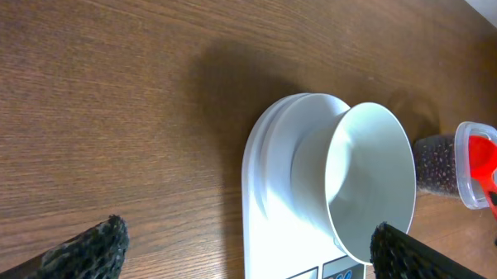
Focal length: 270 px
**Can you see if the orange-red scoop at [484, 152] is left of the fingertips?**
No.

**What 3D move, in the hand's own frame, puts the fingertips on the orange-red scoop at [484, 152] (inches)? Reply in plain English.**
In the end effector's own frame, reaching the orange-red scoop at [484, 152] takes a move of 12.7 inches right, 4.1 inches down and 10.1 inches forward.

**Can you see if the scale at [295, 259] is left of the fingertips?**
No.

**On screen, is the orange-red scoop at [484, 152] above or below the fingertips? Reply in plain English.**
The orange-red scoop at [484, 152] appears above the fingertips in the image.

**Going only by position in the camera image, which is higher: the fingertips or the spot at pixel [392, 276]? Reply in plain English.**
The fingertips are higher in the camera image.

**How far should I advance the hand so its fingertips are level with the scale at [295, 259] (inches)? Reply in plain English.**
Projected onto the approach axis, the distance from the fingertips to the scale at [295, 259] comes to 3.6 inches.

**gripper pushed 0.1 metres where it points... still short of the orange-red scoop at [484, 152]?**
Yes.

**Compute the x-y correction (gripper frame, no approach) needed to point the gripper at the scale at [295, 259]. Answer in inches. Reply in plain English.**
In the gripper's frame, pointing the fingers straight at the scale at [295, 259] calls for a shift of 1.4 inches right and 4.8 inches down.

